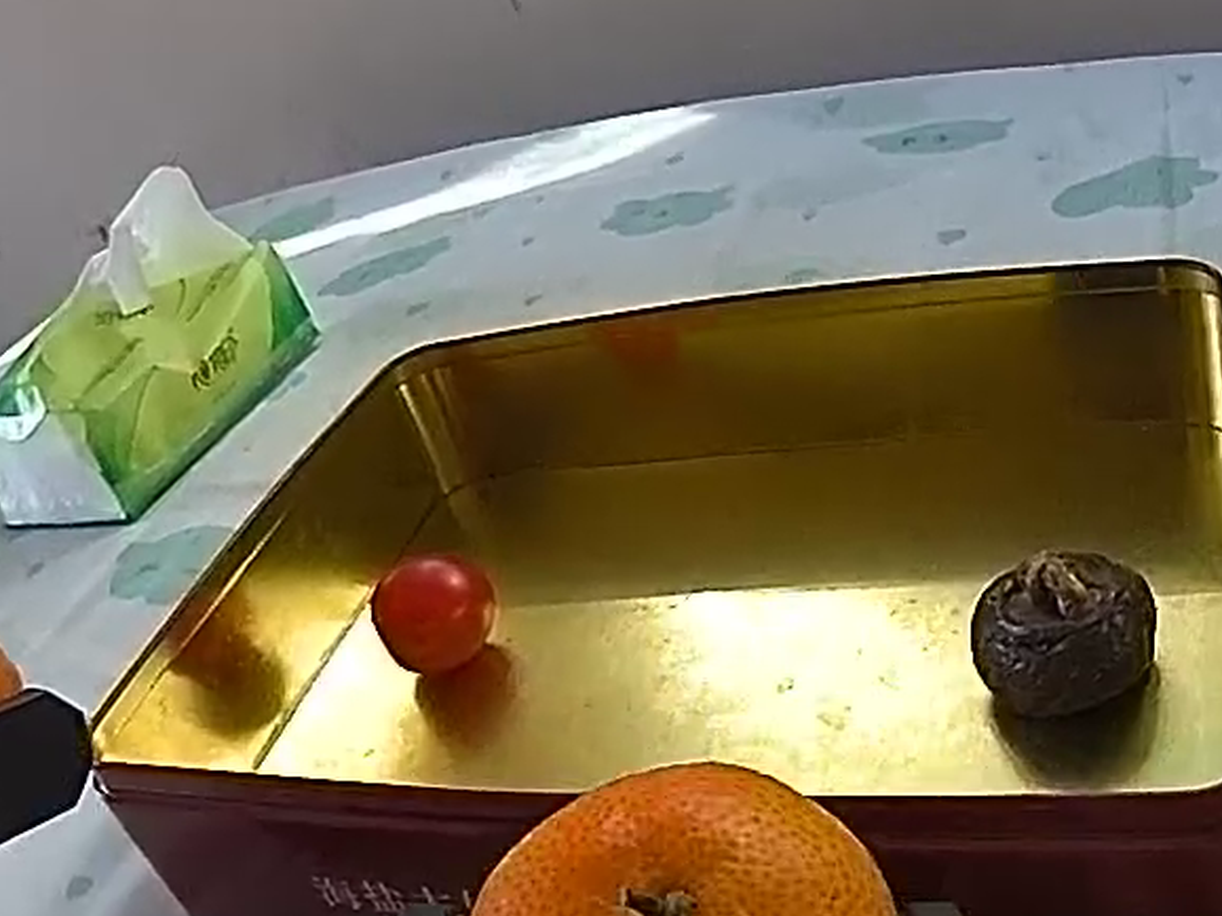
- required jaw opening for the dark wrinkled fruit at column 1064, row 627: 4 cm
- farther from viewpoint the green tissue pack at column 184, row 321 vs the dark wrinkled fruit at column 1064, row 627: The green tissue pack
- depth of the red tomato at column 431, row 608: 31 cm
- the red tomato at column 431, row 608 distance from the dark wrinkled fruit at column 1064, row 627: 15 cm
